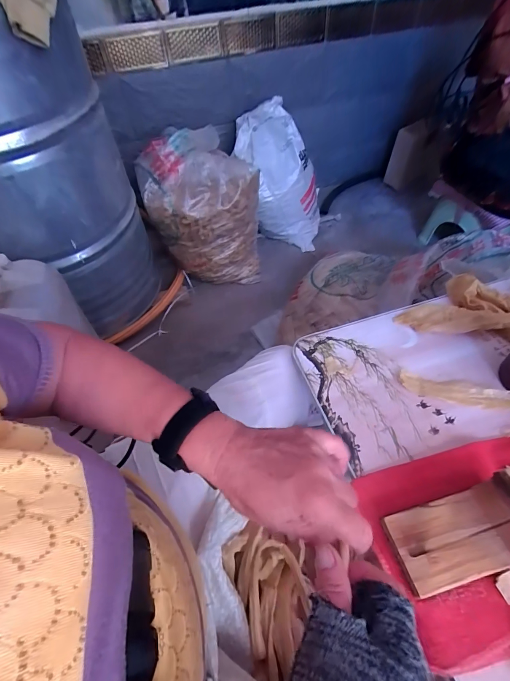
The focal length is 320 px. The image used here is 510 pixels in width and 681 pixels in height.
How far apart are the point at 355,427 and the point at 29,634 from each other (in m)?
0.318

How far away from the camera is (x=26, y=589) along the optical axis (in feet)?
0.465

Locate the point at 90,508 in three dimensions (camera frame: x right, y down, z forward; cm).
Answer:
(-9.4, 9.6, 18.3)

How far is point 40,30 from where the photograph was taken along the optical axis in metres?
0.611

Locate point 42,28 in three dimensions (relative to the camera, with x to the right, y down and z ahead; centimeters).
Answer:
(-40.8, -59.9, 61.3)

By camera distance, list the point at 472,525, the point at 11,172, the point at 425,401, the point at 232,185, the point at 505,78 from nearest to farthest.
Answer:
1. the point at 472,525
2. the point at 425,401
3. the point at 11,172
4. the point at 505,78
5. the point at 232,185

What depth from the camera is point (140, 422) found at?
269mm

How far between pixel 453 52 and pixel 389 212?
58.1 cm

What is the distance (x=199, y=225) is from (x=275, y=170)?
44.9 cm

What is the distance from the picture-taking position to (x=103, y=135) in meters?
0.901

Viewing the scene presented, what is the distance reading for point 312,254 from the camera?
144.7 centimetres

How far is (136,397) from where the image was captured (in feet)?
0.900

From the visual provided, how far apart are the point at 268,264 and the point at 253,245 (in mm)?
158

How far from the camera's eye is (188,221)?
110.2 cm

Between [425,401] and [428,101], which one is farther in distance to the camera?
[428,101]

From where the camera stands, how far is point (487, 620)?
0.835ft

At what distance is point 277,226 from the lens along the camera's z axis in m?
1.477

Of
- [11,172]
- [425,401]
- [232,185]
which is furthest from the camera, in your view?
[232,185]

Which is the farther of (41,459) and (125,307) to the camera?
(125,307)

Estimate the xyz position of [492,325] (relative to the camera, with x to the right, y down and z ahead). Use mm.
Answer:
(309, -19, 416)

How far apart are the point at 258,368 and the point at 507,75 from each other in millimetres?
983

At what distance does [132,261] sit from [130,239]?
76 millimetres
